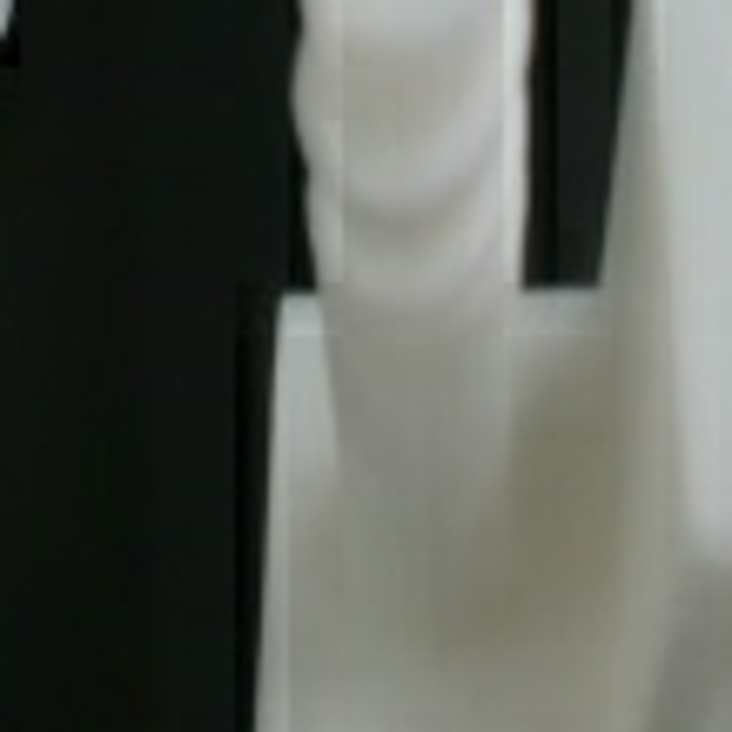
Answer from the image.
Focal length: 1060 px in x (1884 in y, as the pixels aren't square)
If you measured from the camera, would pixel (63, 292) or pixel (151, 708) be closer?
pixel (151, 708)

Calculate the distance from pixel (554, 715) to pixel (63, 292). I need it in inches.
about 5.1 inches

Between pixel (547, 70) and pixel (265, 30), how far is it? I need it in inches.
about 2.1 inches

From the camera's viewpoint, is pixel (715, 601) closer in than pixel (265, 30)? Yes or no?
yes

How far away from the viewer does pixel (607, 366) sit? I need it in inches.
about 3.8 inches

